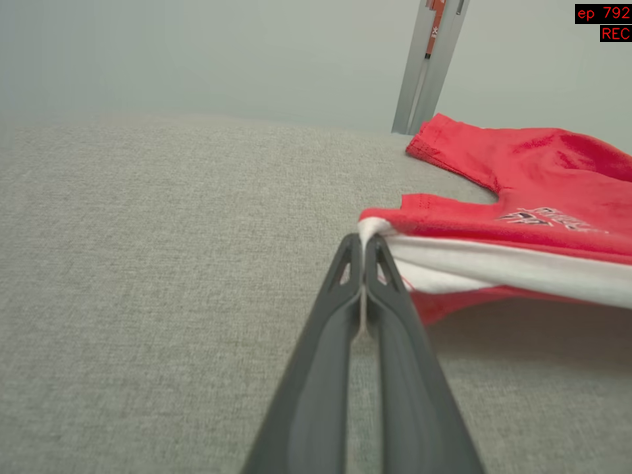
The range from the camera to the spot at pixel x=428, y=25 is 519 mm.
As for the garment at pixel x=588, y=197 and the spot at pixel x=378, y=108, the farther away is the spot at pixel x=378, y=108.
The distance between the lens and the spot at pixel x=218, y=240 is 192 mm.
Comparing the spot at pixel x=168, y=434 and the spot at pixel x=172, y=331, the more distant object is the spot at pixel x=172, y=331.
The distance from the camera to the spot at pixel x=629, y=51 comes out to 510 mm.
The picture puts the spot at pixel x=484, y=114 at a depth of 609 mm.
